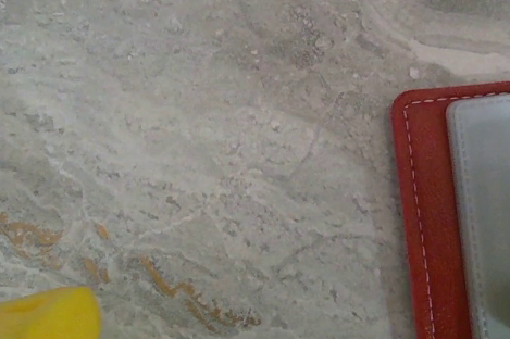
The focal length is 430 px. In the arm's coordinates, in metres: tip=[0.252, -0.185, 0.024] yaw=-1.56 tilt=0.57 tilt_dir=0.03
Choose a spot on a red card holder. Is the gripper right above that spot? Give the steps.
Red card holder: at (419, 113)
Spot straight below the gripper: (310, 300)
Error right in the image ≈ 0.026 m
Error up in the image ≈ 0.046 m
Image right, in the arm's axes = (cos(yaw), sin(yaw)) = (cos(-1.56), sin(-1.56)) = (0.011, -1.000)
Image up, in the arm's axes = (-sin(yaw), cos(yaw)) = (1.000, 0.011)
Move = error right * image right + error up * image up = 0.026 * (0.011, -1.000) + 0.046 * (1.000, 0.011) = (0.046, -0.025) m
New position = tip + move = (0.252, -0.185) + (0.046, -0.025) = (0.298, -0.210) m
Length of the move = sqrt(0.046^2 + (-0.025)^2) = 0.052 m
Lined up (within 0.02 m)? 0.052 >= 0.02, so no
